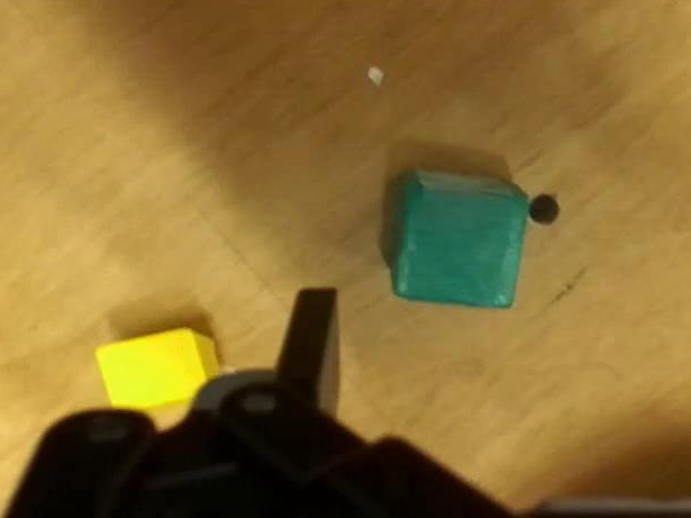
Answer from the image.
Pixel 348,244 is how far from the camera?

about 24.8 centimeters

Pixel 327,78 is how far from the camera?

about 23.4 centimeters

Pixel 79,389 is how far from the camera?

about 26.2 centimeters

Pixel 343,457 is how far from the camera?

about 9.5 centimeters

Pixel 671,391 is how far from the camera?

about 26.0 centimeters

